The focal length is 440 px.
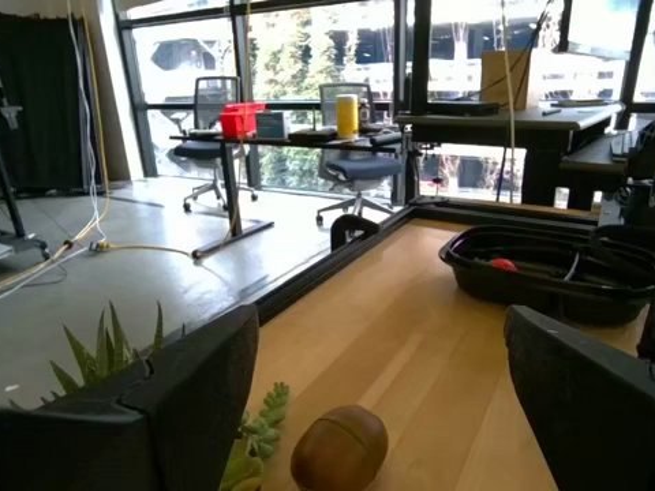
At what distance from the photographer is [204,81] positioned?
3.435 m

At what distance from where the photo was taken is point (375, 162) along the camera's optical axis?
8.897 ft

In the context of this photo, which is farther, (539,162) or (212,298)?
(212,298)

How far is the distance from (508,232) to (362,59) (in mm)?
2883

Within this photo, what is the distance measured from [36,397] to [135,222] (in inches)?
76.64

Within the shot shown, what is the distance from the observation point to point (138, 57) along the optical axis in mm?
4004

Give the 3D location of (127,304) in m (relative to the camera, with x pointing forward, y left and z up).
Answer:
(2.141, 0.956, -0.285)

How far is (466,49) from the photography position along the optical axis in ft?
8.915

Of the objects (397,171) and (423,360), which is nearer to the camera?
(423,360)

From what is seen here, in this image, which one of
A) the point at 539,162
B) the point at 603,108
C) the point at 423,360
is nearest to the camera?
the point at 423,360

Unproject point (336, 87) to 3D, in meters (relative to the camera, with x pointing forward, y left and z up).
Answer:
(2.787, -0.058, 0.992)

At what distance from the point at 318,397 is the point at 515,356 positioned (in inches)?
11.29

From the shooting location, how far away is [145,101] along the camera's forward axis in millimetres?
4117

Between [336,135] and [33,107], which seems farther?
[33,107]

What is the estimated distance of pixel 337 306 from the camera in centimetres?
50.9

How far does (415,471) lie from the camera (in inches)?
11.33

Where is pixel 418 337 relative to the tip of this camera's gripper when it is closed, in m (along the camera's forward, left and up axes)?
(0.330, -0.077, -0.072)

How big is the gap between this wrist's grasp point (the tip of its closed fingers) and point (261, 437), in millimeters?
245

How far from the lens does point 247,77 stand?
360.5 cm

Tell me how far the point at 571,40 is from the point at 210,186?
3076mm

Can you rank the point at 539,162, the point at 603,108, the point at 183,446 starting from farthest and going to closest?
the point at 603,108
the point at 539,162
the point at 183,446

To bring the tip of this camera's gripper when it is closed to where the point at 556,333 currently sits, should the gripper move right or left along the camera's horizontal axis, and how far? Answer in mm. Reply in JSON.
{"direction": "right", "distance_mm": 31}

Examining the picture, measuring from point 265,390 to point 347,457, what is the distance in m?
0.135

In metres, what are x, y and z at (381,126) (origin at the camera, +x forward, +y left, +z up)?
(2.440, -0.300, 0.660)

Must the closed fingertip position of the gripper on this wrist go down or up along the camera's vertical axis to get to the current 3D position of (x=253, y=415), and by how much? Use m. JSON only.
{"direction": "down", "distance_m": 0.113}

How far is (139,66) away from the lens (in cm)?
402.5
